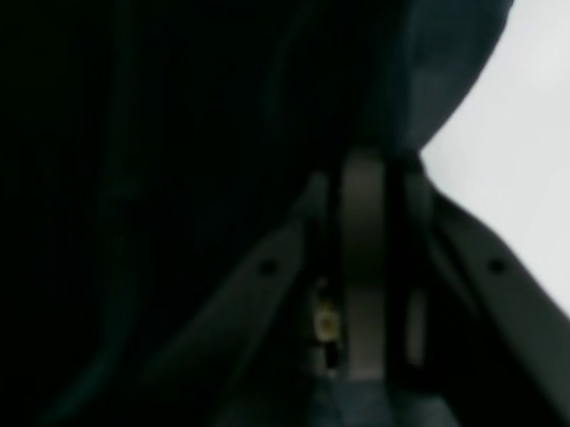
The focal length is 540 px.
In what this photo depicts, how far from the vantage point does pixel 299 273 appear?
3.39 inches

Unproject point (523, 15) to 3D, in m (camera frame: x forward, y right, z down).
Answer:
(0.199, 0.094, -0.079)

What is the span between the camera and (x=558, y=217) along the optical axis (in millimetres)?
191

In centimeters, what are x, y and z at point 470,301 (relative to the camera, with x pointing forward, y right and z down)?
(7.5, 2.7, 1.3)

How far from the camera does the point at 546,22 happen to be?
19.7 centimetres

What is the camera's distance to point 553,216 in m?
0.19

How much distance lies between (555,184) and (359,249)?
0.13 meters

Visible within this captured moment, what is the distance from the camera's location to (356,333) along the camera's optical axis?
9.8cm

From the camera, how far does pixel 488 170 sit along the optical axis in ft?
0.65

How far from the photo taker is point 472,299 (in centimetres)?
7.5

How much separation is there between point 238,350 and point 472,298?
0.03 m

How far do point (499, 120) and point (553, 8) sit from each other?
0.164 feet

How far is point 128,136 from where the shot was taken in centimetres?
18.9

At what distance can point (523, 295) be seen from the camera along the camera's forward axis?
7.1cm

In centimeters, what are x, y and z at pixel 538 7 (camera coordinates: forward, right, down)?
(19.8, 9.9, -8.2)
